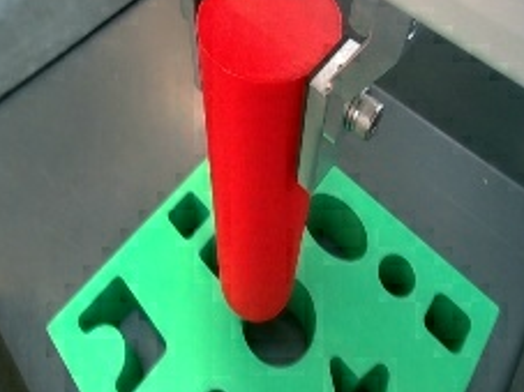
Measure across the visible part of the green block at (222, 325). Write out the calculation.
True size ≈ 31.2 cm
Edge pixels: (49, 325), (492, 325)
Size in the image = 492 - 49 = 443 px
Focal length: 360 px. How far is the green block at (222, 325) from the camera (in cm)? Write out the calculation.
Distance = focal length · true size / size in the image = 360 · 31.2 / 443 = 25.4 cm
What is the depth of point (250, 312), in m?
0.22
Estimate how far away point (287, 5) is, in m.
0.12
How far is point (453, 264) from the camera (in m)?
0.32
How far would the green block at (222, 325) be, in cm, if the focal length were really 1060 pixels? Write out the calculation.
Distance = focal length · true size / size in the image = 1060 · 31.2 / 443 = 74.7 cm
